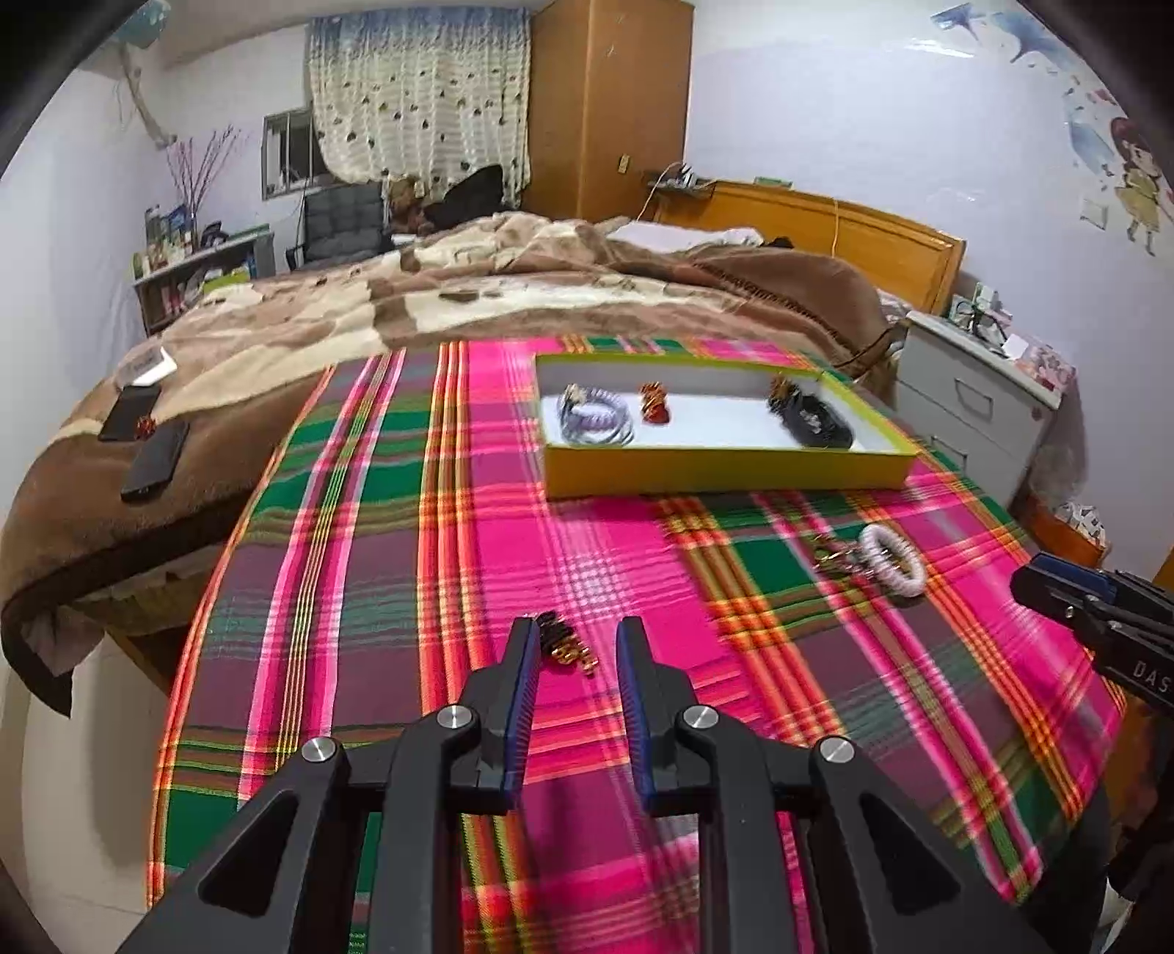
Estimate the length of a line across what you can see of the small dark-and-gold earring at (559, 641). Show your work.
Actual span ~ 3.1 cm
Edges: (534, 619), (592, 671)
Span in pixels = sqrt((592 - 534)**2 + (671 - 619)**2) = 78 px
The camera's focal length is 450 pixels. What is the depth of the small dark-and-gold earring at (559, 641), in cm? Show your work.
Depth = focal length * actual span / span in pixels = 450 * 3.1 / 78 = 17.9 cm
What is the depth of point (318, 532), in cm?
21.7
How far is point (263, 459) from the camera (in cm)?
38.4
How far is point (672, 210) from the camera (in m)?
1.76
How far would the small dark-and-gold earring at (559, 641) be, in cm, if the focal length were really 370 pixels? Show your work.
Depth = focal length * actual span / span in pixels = 370 * 3.1 / 78 = 14.7 cm
